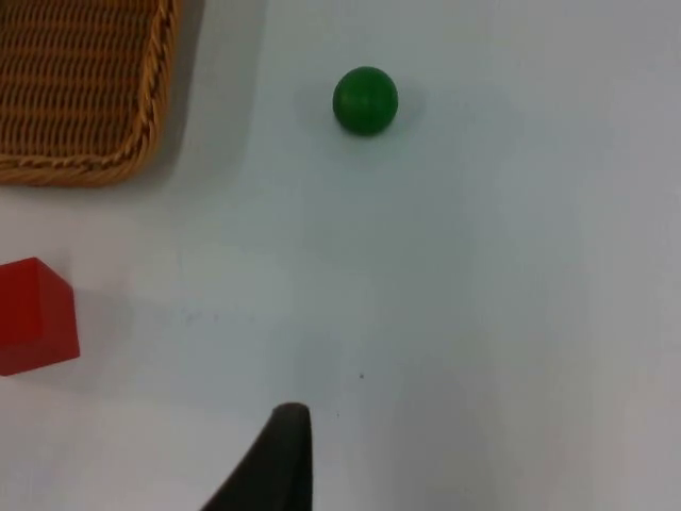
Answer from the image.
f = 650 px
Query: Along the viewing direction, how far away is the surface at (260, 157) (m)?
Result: Approximately 0.451 metres.
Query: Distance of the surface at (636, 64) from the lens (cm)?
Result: The surface at (636, 64) sits about 47.3 centimetres away.
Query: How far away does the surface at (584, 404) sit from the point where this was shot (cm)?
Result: Roughly 38.1 centimetres.
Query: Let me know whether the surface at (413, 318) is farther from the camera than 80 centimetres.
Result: No.
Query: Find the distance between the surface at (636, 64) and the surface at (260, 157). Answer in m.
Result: Close to 0.280 metres.
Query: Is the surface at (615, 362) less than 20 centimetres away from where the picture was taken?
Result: No.
